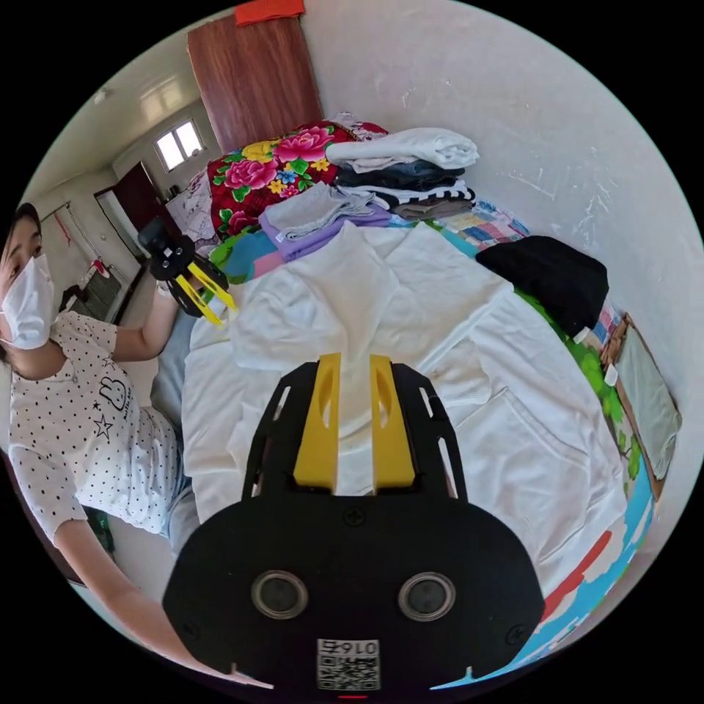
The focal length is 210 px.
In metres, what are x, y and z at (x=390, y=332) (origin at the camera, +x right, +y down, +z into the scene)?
(0.055, -0.038, 0.310)

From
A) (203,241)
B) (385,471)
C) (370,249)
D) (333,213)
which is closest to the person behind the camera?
(385,471)

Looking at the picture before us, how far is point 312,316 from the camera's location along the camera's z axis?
0.330 m

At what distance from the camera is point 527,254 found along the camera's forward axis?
315 mm

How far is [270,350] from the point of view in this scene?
309 millimetres

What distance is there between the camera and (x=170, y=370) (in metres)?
0.475

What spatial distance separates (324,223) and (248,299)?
265 millimetres

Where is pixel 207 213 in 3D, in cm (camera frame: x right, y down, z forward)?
(-57.5, -56.1, 56.3)

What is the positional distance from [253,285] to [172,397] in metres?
0.436

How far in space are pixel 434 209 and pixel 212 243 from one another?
811 mm

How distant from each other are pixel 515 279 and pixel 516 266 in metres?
0.028

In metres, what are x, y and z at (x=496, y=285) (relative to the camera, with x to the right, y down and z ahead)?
(0.259, -0.130, 0.308)

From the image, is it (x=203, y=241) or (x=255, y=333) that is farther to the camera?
(x=203, y=241)

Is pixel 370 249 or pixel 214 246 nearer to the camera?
pixel 370 249

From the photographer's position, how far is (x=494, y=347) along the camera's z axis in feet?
0.905

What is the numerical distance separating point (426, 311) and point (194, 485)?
477mm

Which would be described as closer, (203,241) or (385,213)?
(385,213)

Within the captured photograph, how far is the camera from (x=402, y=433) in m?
0.073

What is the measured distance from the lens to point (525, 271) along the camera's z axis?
0.979 feet

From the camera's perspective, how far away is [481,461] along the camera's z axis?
0.662ft

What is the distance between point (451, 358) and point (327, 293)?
0.235m

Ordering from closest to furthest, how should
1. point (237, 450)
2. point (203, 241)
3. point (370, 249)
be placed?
point (237, 450), point (370, 249), point (203, 241)

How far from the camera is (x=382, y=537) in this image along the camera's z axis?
40mm
